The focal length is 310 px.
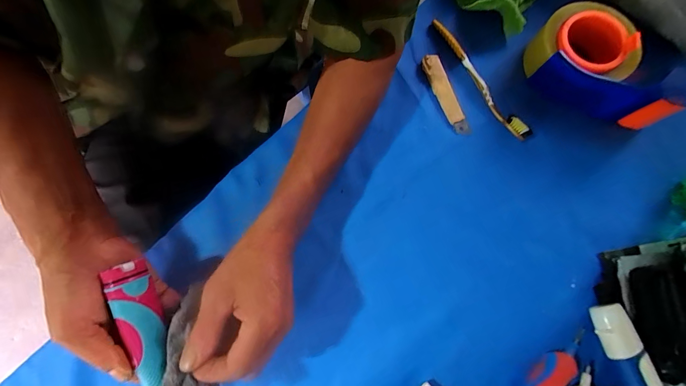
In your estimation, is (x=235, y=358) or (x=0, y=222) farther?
(x=0, y=222)

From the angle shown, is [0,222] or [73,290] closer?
[73,290]

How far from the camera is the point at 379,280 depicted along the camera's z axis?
348mm

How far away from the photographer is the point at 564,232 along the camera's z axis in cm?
34.9

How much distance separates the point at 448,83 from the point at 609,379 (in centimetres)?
35.9

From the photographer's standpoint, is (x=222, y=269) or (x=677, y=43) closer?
(x=222, y=269)

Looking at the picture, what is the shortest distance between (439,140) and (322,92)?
156 millimetres

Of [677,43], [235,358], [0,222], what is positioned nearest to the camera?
[235,358]

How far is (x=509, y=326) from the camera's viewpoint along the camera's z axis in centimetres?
34.8

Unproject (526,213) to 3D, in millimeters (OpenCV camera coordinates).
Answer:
(212, 23, 354)

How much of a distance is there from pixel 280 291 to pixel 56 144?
0.832 feet

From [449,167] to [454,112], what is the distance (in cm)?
6.8

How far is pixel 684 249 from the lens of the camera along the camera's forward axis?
32.6cm

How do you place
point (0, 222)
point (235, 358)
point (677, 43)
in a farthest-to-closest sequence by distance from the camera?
point (0, 222), point (677, 43), point (235, 358)

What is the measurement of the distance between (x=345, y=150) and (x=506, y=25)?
0.267 meters

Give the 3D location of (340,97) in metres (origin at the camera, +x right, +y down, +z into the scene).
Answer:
(-0.003, -0.097, 0.313)

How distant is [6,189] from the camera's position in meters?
0.266

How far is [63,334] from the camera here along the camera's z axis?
24.3 centimetres

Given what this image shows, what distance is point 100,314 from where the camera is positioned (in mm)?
260

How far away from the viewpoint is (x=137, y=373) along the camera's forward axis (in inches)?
10.39

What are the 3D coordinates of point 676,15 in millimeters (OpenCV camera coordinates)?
(370, -197, 342)

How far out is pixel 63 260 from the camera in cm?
26.1

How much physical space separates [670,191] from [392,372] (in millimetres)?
416
